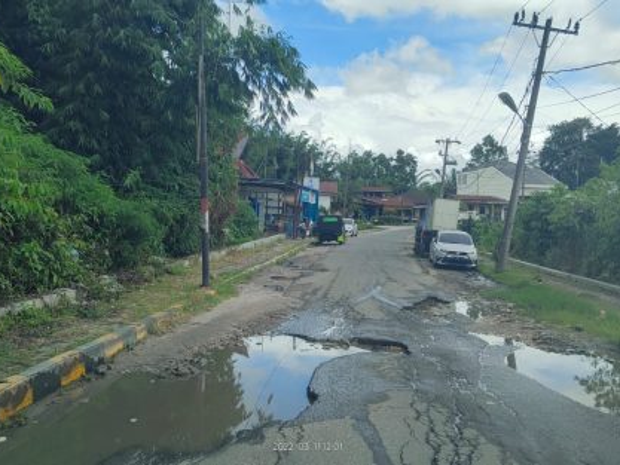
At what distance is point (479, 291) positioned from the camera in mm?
17361

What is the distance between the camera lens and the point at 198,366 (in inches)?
307

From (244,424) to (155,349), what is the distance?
331 cm

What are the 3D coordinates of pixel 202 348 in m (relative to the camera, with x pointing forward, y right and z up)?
(8.76, -1.48, -1.60)

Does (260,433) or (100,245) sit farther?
(100,245)

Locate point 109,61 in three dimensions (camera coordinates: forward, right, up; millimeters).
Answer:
(14086, -4452, 3790)

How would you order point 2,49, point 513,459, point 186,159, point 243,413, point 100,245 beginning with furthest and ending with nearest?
1. point 186,159
2. point 100,245
3. point 2,49
4. point 243,413
5. point 513,459

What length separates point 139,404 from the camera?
610 cm

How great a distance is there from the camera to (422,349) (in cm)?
884

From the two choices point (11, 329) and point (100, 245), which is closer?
point (11, 329)

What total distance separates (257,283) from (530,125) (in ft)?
37.5

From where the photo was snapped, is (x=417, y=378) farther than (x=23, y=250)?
No

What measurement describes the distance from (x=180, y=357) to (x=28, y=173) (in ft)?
11.3

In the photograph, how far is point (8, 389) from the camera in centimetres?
564

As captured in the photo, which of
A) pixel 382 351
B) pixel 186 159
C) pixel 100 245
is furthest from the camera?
pixel 186 159

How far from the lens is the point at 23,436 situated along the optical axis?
16.9 feet

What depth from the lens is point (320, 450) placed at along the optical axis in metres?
4.78

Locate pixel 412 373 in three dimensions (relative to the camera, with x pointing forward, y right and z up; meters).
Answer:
(7.39, 1.19, -1.64)

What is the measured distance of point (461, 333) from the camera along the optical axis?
10.5 meters

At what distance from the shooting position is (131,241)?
14.3 m

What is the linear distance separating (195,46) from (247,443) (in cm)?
1189

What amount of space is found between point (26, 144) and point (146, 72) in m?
5.77

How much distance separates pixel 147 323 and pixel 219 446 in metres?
4.94
